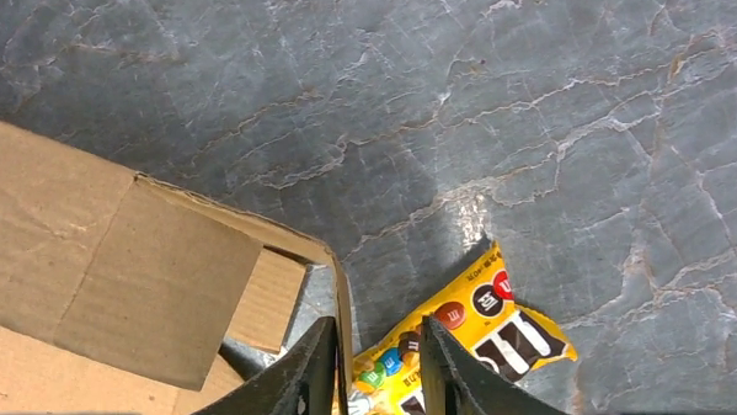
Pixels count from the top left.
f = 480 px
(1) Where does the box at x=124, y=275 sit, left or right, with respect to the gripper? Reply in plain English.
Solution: I'm going with left.
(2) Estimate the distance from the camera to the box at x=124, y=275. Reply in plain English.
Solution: The box at x=124, y=275 sits about 12.9 centimeters away.
